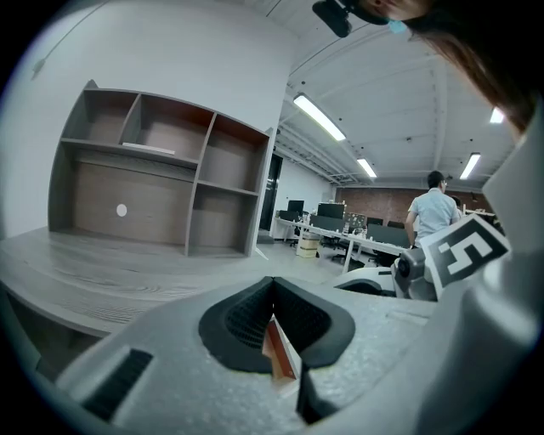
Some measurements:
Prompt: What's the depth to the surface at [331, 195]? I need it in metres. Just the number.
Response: 5.247

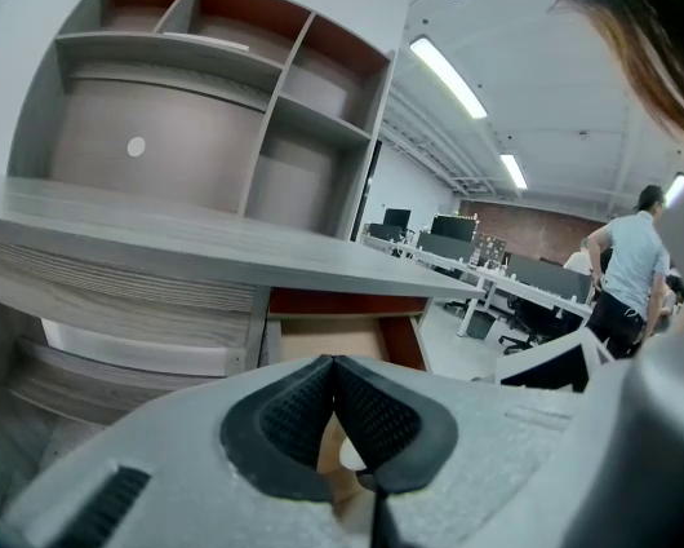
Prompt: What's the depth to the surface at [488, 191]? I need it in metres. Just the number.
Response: 4.161

